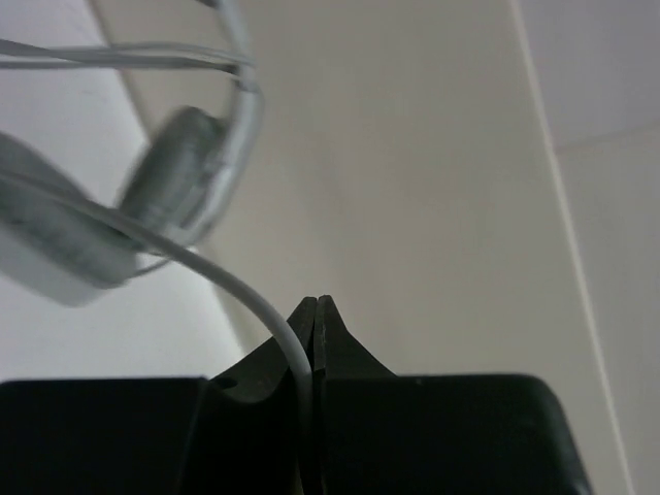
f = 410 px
(1) What's the depth to point (281,282)? Give it in cm. Roughly is fine.
Solution: Point (281,282) has a depth from the camera of 66 cm.
(2) For this image, determine the depth of point (276,348). Give it in cm. Roughly is fine.
Solution: The distance from the camera to point (276,348) is 9 cm.
(3) Could you estimate how far point (21,375) is from the camera? Give it in cm. Roughly is fine.
Solution: From where the picture was taken, point (21,375) is about 44 cm away.
(4) distance camera point (277,201)
Give it in cm. Roughly is fine.
Solution: The depth of point (277,201) is 61 cm.
(5) How far off is point (161,276) from whoever took this picture? Give it in cm. Roughly is fine.
Solution: The range from the camera to point (161,276) is 62 cm.
